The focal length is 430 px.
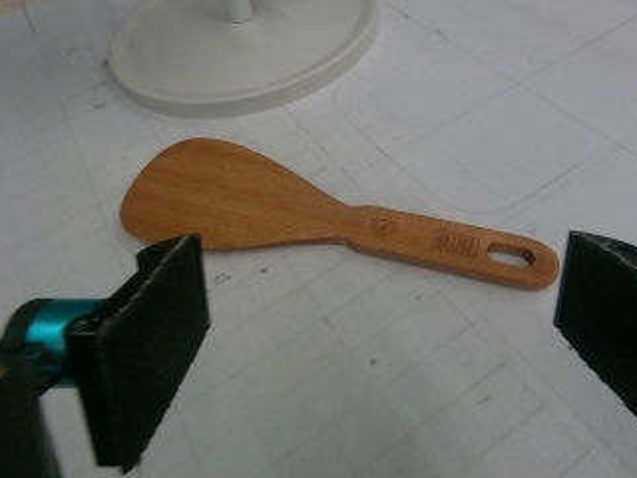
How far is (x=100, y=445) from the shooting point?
0.067 metres

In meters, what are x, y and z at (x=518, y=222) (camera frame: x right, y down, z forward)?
(0.096, -0.008, 0.204)

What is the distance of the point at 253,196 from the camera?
0.752ft

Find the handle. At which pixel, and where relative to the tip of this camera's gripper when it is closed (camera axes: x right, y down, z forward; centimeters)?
[456, 247], offset (4.8, -0.2, 7.9)

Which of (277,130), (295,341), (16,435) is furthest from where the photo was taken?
(277,130)

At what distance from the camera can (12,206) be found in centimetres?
26.5

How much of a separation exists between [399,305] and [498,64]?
0.185 m

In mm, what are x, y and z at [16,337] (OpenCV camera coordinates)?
(-48, 16, 71)

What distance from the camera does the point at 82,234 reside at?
24.3 cm

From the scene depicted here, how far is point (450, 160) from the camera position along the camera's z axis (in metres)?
0.233

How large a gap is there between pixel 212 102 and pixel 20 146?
138 mm

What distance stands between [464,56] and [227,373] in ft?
0.807

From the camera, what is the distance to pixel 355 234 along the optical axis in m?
0.204

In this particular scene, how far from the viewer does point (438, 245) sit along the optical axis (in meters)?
0.193

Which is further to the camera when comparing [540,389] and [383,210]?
[383,210]

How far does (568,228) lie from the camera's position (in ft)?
0.647

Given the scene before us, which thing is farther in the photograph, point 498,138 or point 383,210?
point 498,138

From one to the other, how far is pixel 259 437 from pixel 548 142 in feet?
0.675
